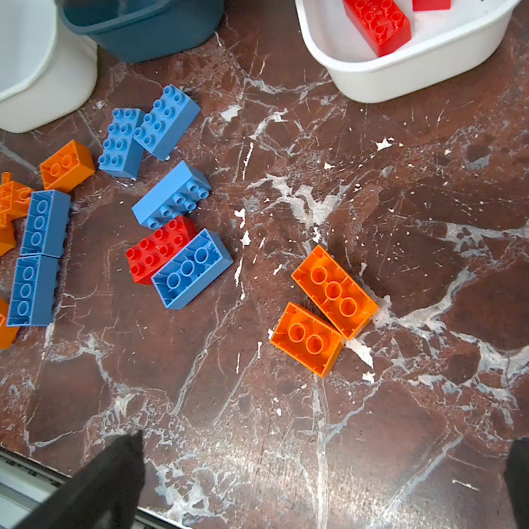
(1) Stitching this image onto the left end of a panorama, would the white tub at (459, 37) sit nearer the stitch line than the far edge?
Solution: yes
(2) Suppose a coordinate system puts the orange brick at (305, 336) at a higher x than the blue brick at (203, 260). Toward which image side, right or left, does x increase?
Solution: right
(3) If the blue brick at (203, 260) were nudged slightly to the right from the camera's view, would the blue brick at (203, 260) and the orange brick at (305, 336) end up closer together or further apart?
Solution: closer together
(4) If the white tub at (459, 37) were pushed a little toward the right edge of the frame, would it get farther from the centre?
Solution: yes
